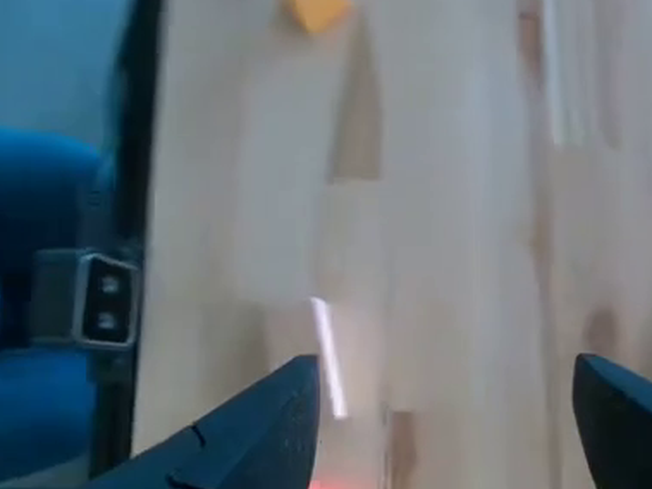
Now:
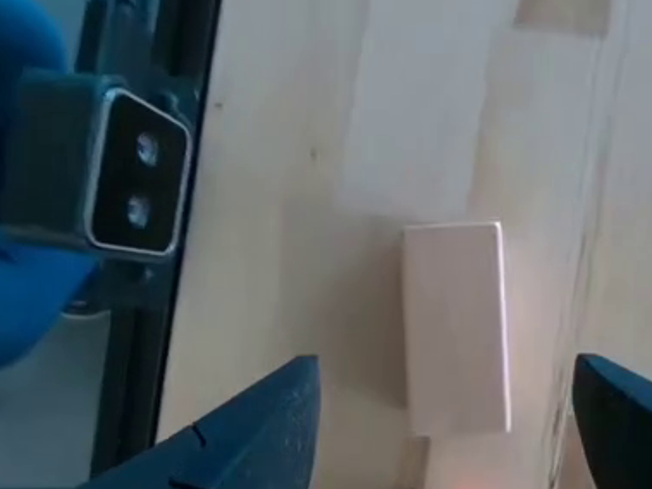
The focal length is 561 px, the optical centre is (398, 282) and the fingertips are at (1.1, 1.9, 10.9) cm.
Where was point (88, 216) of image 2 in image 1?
[79, 327]
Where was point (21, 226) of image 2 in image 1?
[42, 336]
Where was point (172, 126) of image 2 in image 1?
[125, 269]
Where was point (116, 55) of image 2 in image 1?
[88, 235]
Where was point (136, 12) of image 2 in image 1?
[100, 207]
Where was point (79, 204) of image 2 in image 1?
[74, 320]
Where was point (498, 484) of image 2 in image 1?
[351, 462]
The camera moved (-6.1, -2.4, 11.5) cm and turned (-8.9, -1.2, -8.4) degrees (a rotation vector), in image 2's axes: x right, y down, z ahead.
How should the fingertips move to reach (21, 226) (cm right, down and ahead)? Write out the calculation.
In image 1: (42, 336)
Lens distortion: small, but the point shifts too little to triangulate reliably
Depth ≈ 14.0 cm
Right of the camera = (x - centre x) × depth / focal length = (21 - 398) × 14.0 / 561 = -9.4 cm
Down from the camera = (y - centre y) × depth / focal length = (226 - 282) × 14.0 / 561 = -1.4 cm
From the fingertips = (right, down, depth) - fingertips = (-9.4, -1.4, 14.0) - (1.1, 1.9, 10.9) = (-10.5, -3.3, 3.1) cm
Between the fingers? no
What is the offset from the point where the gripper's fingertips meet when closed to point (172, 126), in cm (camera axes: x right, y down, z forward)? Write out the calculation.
In image 1: (125, 269)
Lens distortion: small, but the point shifts too little to triangulate reliably
Depth ≈ 16.8 cm
Right of the camera = (x - centre x) × depth / focal length = (172 - 398) × 16.8 / 561 = -6.8 cm
Down from the camera = (y - centre y) × depth / focal length = (126 - 282) × 16.8 / 561 = -4.7 cm
From the fingertips = (right, down, depth) - fingertips = (-6.8, -4.7, 16.8) - (1.1, 1.9, 10.9) = (-7.9, -6.6, 5.9) cm
Between the fingers? no
